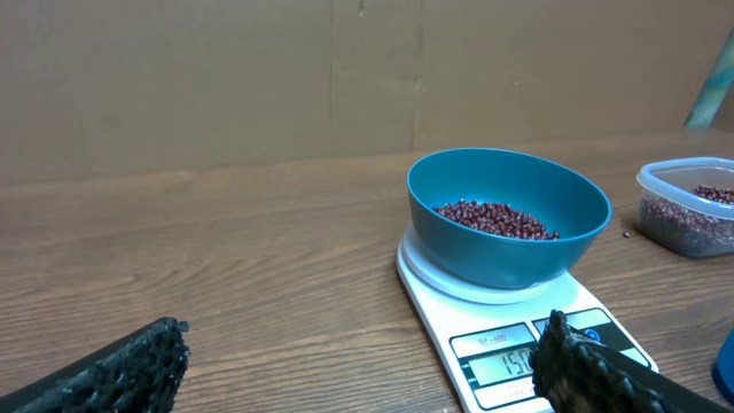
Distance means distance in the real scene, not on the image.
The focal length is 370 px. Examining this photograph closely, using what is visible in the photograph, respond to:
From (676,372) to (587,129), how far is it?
60.7 centimetres

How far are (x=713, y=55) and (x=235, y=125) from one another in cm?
96.8

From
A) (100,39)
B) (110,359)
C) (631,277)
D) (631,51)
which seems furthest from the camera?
(631,51)

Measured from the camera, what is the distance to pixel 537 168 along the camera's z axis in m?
0.38

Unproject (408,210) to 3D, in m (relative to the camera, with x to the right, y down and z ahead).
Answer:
(0.053, 0.004, 0.485)

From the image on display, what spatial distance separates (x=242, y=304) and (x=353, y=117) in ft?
1.25

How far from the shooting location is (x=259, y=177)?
559mm

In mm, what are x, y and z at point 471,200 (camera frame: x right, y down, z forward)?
(113, -8, 406)

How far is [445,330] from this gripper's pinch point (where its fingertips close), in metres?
0.21

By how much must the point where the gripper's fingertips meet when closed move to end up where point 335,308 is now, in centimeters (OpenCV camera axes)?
(-2.8, 5.7, 23.9)

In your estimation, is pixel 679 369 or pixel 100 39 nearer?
pixel 679 369

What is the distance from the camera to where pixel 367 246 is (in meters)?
0.41

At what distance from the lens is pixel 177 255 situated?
0.39 meters

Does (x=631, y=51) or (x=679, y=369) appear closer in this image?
(x=679, y=369)

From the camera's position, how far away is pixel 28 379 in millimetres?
265

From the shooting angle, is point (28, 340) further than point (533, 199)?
No

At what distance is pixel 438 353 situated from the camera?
0.28 m

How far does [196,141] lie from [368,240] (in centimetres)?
32.9

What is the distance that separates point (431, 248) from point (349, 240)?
14.2cm

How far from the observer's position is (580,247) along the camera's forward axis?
0.888 feet

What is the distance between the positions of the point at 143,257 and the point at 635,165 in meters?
0.75

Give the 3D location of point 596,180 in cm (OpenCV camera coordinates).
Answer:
(36.1, -4.2, 58.3)

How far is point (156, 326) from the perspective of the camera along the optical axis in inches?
3.38

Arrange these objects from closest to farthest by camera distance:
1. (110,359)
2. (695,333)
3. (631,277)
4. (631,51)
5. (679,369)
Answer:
(110,359), (679,369), (695,333), (631,277), (631,51)

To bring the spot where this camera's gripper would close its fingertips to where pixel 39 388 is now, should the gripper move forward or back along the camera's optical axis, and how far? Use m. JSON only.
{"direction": "back", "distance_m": 0.035}

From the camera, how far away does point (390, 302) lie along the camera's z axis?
34.2 centimetres

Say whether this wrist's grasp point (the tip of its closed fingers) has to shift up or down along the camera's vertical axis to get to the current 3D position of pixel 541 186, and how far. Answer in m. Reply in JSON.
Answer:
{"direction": "up", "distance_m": 0.055}
